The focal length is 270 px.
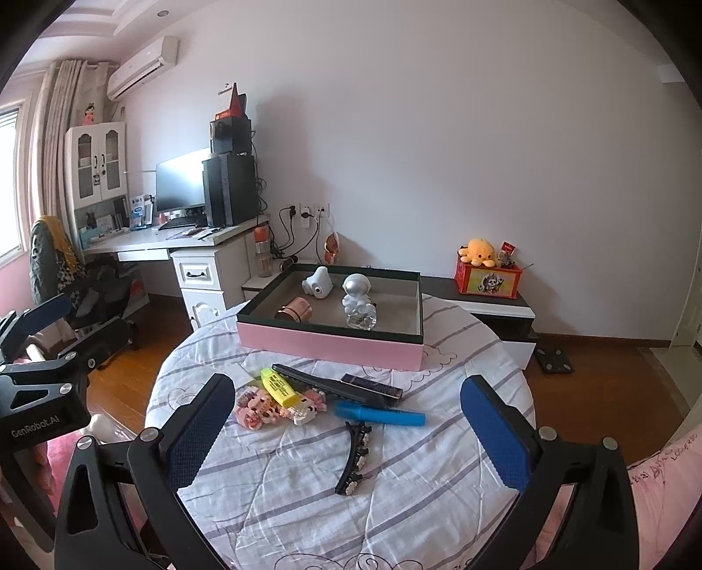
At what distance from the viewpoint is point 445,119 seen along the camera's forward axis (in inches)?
42.29

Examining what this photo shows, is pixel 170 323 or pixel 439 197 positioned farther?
pixel 170 323

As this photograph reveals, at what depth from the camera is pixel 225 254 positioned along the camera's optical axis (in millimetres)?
1127

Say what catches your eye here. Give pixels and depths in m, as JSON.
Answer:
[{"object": "dark remote", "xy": [338, 385], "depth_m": 0.293}, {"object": "pink box", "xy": [329, 344], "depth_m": 0.365}, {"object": "blue marker", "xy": [380, 415], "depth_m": 0.270}, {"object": "copper cylinder", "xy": [295, 310], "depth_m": 0.419}, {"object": "orange plush", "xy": [481, 254], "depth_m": 1.157}, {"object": "yellow highlighter", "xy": [279, 387], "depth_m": 0.288}]

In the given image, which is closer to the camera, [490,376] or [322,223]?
[490,376]

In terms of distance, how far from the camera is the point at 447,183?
1.218 m

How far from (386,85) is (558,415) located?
1.869 meters

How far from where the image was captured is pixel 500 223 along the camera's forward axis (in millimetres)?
1239

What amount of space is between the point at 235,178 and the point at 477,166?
1.214 metres

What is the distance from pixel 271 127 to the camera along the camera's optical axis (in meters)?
1.252

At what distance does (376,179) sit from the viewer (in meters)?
1.286

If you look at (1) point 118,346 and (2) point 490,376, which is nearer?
(1) point 118,346

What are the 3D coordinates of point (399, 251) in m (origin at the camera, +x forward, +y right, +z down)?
(1.429, 0.293, -0.262)

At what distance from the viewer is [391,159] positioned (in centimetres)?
122.7

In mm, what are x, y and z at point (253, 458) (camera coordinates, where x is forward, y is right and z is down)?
(229, -92, 160)

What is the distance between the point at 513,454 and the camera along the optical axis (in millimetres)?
61

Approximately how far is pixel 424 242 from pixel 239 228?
3.105ft

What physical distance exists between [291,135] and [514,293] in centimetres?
143.8
